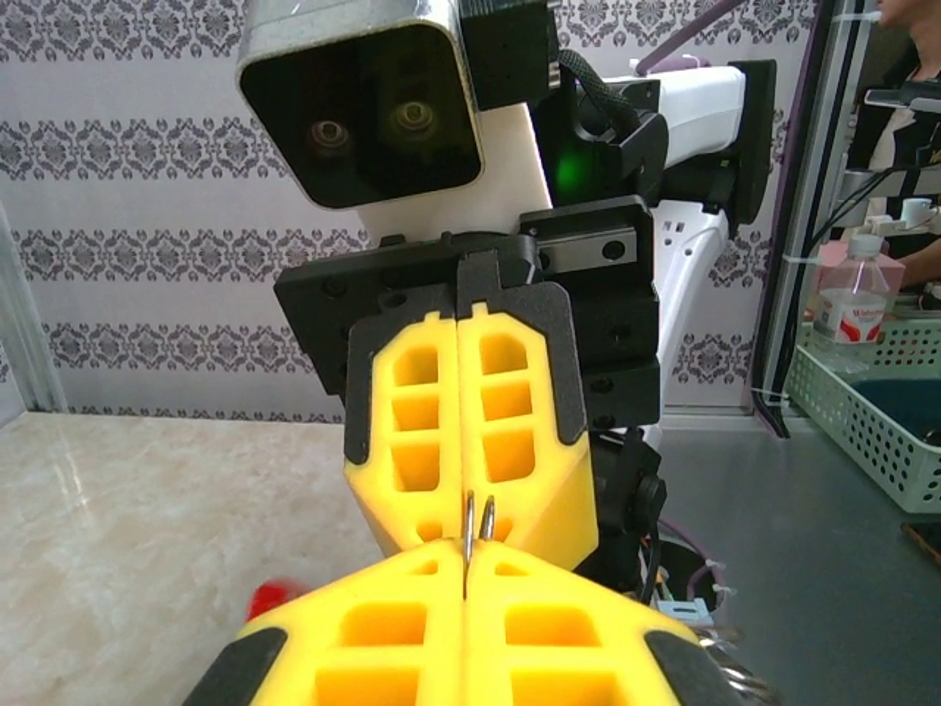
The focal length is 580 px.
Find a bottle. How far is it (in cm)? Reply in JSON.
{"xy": [854, 287], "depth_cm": 68.0}
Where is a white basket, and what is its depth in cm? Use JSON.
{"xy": [897, 459], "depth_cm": 56.5}
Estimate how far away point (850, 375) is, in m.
0.699
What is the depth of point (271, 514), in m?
0.589
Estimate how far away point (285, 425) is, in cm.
75.2
